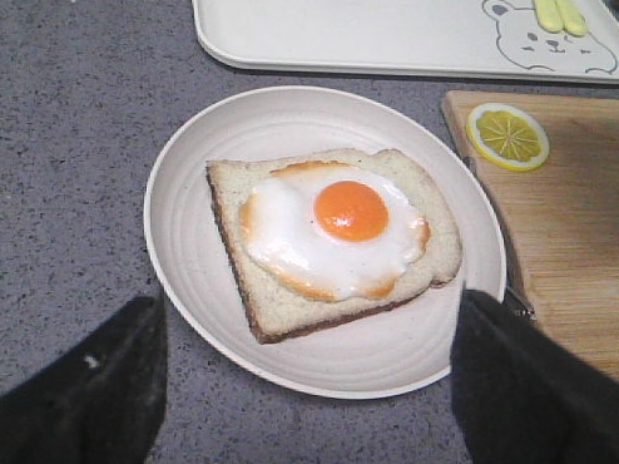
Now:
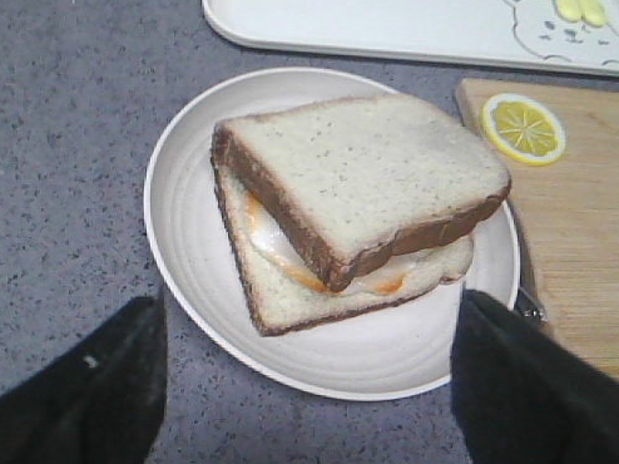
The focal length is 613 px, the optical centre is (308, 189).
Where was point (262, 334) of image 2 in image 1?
[261, 341]
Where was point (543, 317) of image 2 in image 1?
[532, 316]
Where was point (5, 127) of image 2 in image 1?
[11, 154]
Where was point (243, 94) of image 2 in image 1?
[237, 114]
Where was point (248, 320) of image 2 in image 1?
[247, 329]
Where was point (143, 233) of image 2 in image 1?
[144, 250]
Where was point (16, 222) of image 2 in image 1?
[24, 244]
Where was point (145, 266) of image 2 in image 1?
[147, 281]
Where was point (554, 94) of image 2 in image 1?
[538, 102]
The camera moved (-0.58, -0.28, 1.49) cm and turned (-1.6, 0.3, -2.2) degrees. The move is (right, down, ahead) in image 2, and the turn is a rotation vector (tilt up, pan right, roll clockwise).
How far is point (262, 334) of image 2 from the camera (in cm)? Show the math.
Match in image 1: (261, 341)
Lens distortion: small
Corrected for the turn = (261, 341) rotated by (1.6, -0.3, 2.2) degrees = (253, 321)
Disparity in y = 321 - 334 = -13 px
Pixels from centre = 321 - 189 = 132 px
Depth = (focal length * move down - pixels from centre * move ahead) / disparity = (613 * (-0.28) - 132 * 1.49) / (-13) = (-171.64 - 196.68) / (-13) = -368.32 / (-13) = 28.3 cm
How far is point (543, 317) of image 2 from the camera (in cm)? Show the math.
Match in image 1: (532, 316)
Lens distortion: small
Corrected for the turn = (532, 316) rotated by (1.6, -0.3, 2.2) degrees = (522, 306)
Disparity in x = 522 - 543 = -21 px
Pixels from centre = 522 - 308 = 214 px
Depth = (focal length * move right - pixels from centre * move ahead) / disparity = (613 * (-0.58) - 214 * 1.49) / (-21) = (-355.54 - 318.86) / (-21) = -674.4 / (-21) = 32.1 cm
